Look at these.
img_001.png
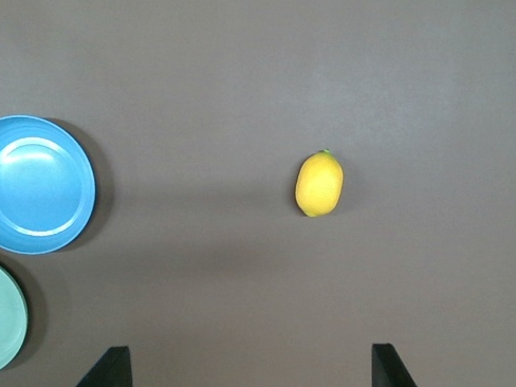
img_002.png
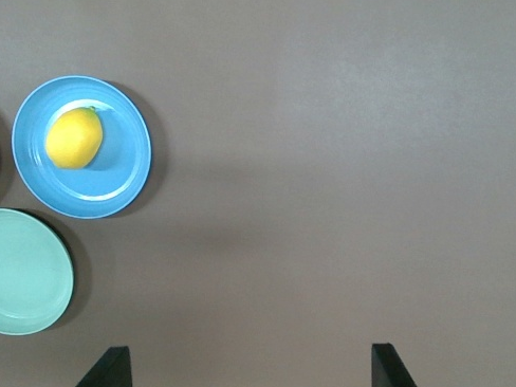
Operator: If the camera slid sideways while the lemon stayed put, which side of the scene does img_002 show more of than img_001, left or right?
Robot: Right.
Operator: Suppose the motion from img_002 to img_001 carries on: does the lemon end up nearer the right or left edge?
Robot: Right.
